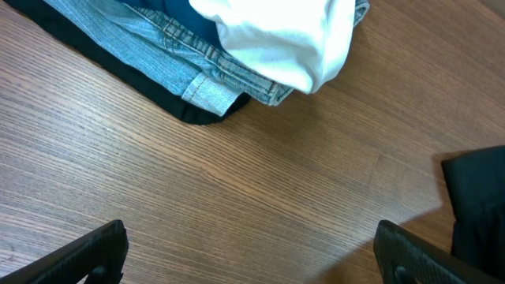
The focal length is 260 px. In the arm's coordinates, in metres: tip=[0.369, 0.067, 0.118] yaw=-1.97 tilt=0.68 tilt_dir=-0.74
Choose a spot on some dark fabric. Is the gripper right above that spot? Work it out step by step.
Dark fabric: at (474, 172)
Going straight down, the gripper lands at: (211, 207)
Error right in the image: about 0.311 m
Error up in the image: about 0.037 m
Image right, in the arm's axes = (cos(yaw), sin(yaw)) = (cos(-1.97), sin(-1.97)) = (-0.389, -0.921)
Image up, in the arm's axes = (-sin(yaw), cos(yaw)) = (0.921, -0.389)
Move = error right * image right + error up * image up = 0.311 * (-0.389, -0.921) + 0.037 * (0.921, -0.389) = (-0.087, -0.301) m
New position = tip + move = (0.369, 0.067) + (-0.087, -0.301) = (0.282, -0.234) m
Distance to move = sqrt((-0.087)^2 + (-0.301)^2) = 0.313 m
Lined up (within 0.02 m)? 0.313 >= 0.02, so no
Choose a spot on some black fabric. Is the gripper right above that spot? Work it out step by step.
Black fabric: at (48, 18)
Going straight down, the gripper lands at: (211, 207)
Error right in the image: about -0.132 m
Error up in the image: about 0.142 m
Image right, in the arm's axes = (cos(yaw), sin(yaw)) = (cos(-1.97), sin(-1.97)) = (-0.389, -0.921)
Image up, in the arm's axes = (-sin(yaw), cos(yaw)) = (0.921, -0.389)
Move = error right * image right + error up * image up = -0.132 * (-0.389, -0.921) + 0.142 * (0.921, -0.389) = (0.182, 0.066) m
New position = tip + move = (0.369, 0.067) + (0.182, 0.066) = (0.551, 0.133) m
Distance to move = sqrt(0.182^2 + 0.066^2) = 0.194 m
Lined up (within 0.02 m)? 0.194 >= 0.02, so no
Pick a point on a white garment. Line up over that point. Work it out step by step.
White garment: at (285, 35)
Going straight down, the gripper lands at: (211, 207)
Error right in the image: about 0.017 m
Error up in the image: about 0.086 m
Image right, in the arm's axes = (cos(yaw), sin(yaw)) = (cos(-1.97), sin(-1.97)) = (-0.389, -0.921)
Image up, in the arm's axes = (-sin(yaw), cos(yaw)) = (0.921, -0.389)
Move = error right * image right + error up * image up = 0.017 * (-0.389, -0.921) + 0.086 * (0.921, -0.389) = (0.073, -0.049) m
New position = tip + move = (0.369, 0.067) + (0.073, -0.049) = (0.442, 0.018) m
Distance to move = sqrt(0.073^2 + (-0.049)^2) = 0.088 m
Lined up already (within 0.02 m)? 0.088 >= 0.02, so no
